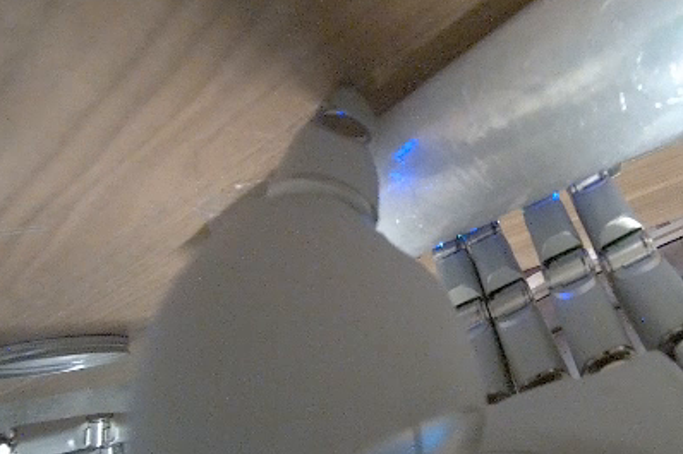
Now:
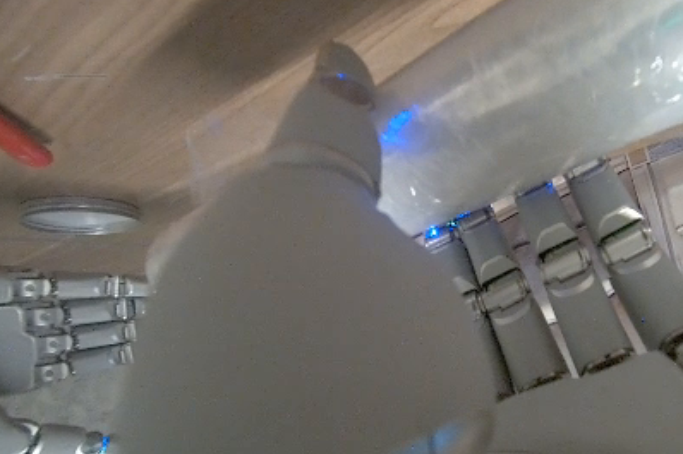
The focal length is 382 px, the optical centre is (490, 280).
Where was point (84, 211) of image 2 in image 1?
[58, 355]
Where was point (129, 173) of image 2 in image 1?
[107, 312]
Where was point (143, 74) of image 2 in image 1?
[94, 218]
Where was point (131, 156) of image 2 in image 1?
[104, 298]
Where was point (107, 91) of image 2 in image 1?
[47, 243]
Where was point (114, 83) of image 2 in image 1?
[55, 233]
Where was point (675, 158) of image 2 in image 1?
out of view
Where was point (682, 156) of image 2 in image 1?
out of view
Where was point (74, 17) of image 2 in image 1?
out of view
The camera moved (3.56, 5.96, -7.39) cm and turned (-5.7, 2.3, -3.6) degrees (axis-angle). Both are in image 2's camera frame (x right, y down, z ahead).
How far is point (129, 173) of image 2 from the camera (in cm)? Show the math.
In image 1: (107, 312)
Lens distortion: small, but non-square pixels can throw off triangulation
Depth ≈ 31.5 cm
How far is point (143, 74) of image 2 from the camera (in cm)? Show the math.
In image 1: (94, 218)
Lens distortion: small, but non-square pixels can throw off triangulation
Depth ≈ 21.3 cm
